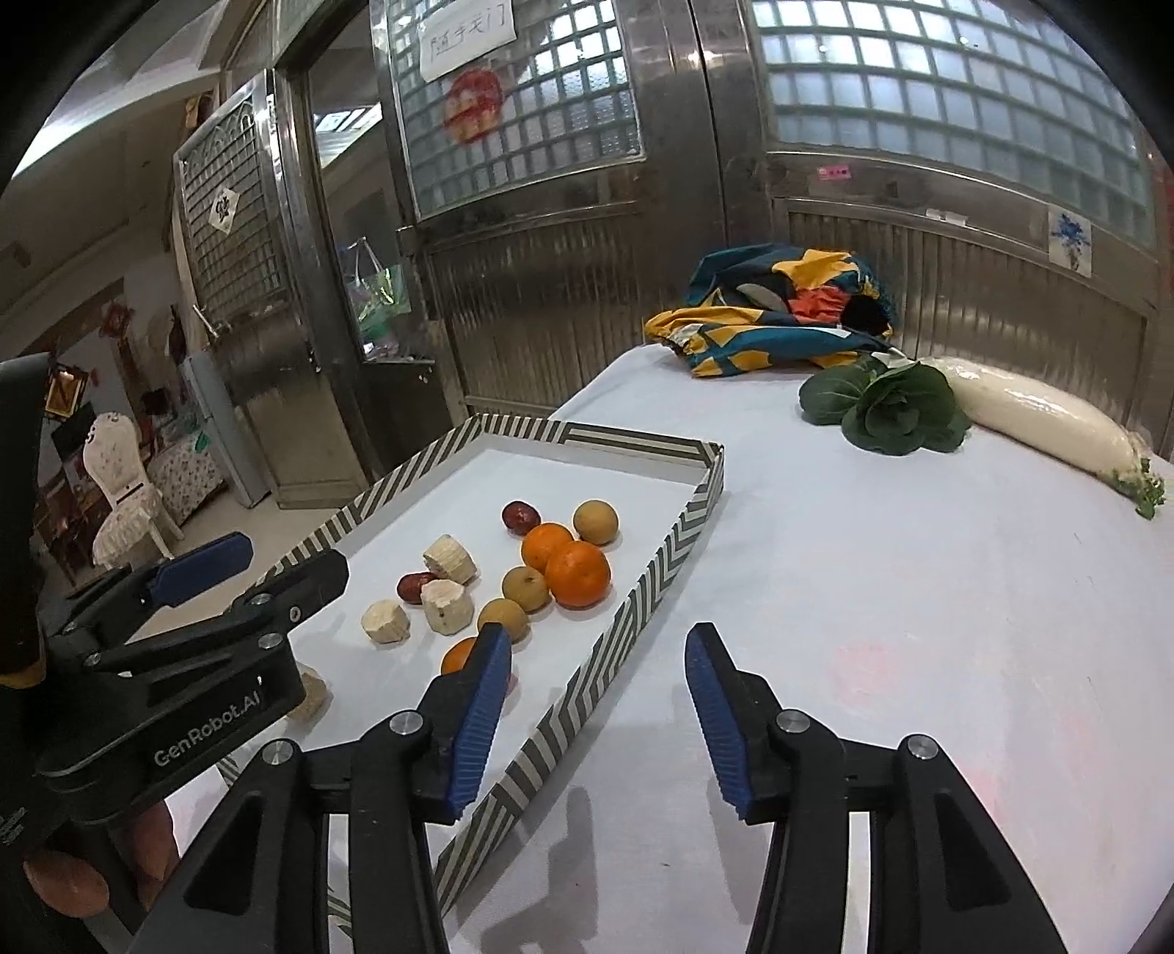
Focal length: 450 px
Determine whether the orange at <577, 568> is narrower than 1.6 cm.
No
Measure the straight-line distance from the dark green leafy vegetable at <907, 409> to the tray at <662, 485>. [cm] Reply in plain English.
The vector from the dark green leafy vegetable at <907, 409> to the tray at <662, 485> has a length of 25 cm.
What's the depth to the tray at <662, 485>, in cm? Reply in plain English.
From the lens, the tray at <662, 485> is about 31 cm away.
